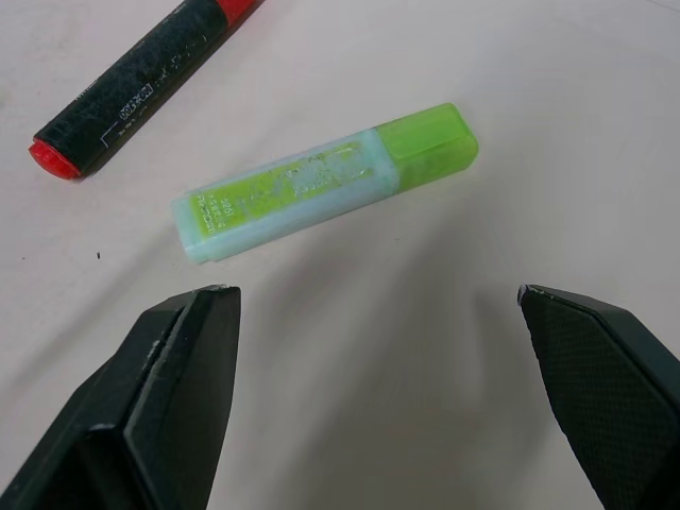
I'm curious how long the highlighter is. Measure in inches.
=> 4.0 inches
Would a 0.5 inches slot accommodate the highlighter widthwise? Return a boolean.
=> false
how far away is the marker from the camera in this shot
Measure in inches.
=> 5.7 inches
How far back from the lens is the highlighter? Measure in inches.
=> 5.4 inches
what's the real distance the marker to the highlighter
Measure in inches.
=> 2.9 inches
